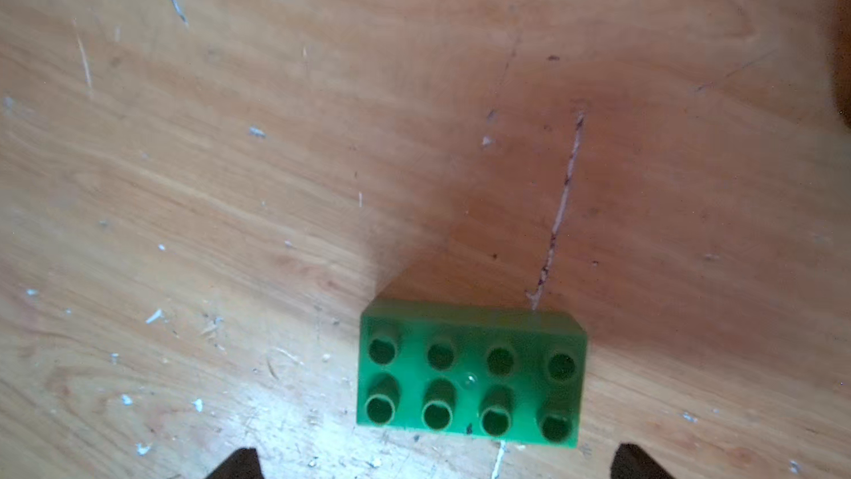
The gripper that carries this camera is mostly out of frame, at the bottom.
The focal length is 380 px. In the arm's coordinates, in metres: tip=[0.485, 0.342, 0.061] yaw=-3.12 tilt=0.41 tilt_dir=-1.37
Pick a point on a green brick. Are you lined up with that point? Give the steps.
Green brick: pixel (478, 373)
Where the gripper would land: (446, 440)
Offset right in the picture ≈ 0.008 m
Offset up in the picture ≈ 0.018 m
Picture right, in the arm's axes = (cos(yaw), sin(yaw)) = (cos(-3.12), sin(-3.12)) = (-1.000, -0.022)
Picture up, in the arm's axes = (-sin(yaw), cos(yaw)) = (0.022, -1.000)
Move = offset right × picture right + offset up × picture up = 0.008 × (-1.000, -0.022) + 0.018 × (0.022, -1.000) = (-0.008, -0.018) m
Goal = tip + move = (0.485, 0.342) + (-0.008, -0.018) = (0.477, 0.324) m
Length of the move = √((-0.008)² + (-0.018)²) = 0.01970 m
Lined up (within 0.02 m)? 0.01970 < 0.02, so yes
